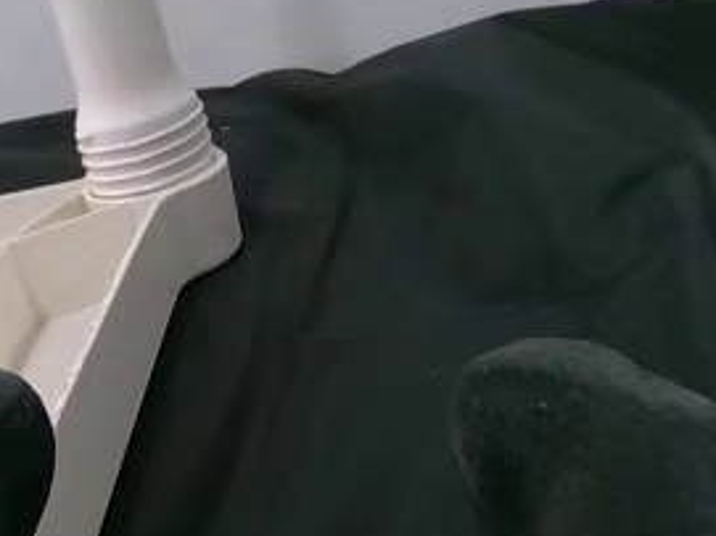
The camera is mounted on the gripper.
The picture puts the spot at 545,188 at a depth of 15.2 in.
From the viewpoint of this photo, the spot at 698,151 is 15.1 in away.
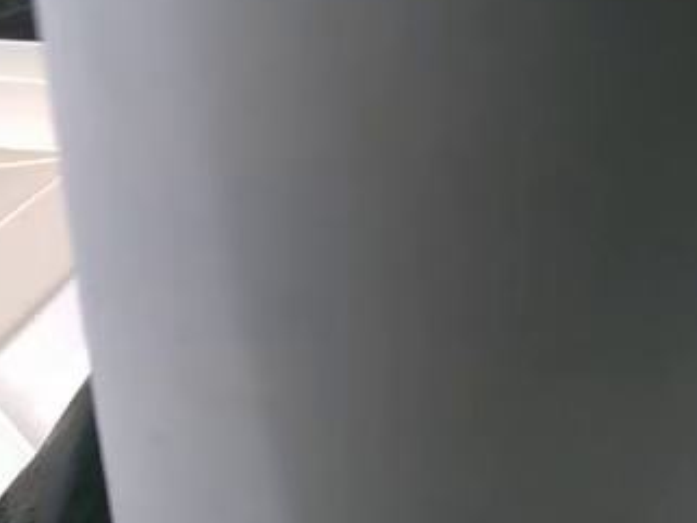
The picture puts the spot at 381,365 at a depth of 2.0 in.
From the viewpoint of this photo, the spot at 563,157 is 1.8 in away.
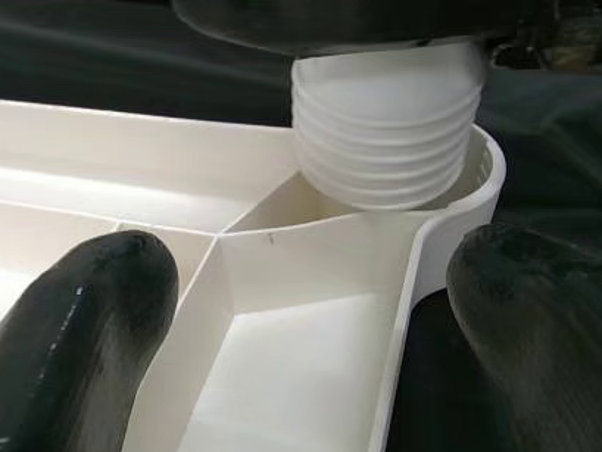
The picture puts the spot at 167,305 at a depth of 3.9 in.
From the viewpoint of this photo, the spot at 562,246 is 3.3 in away.
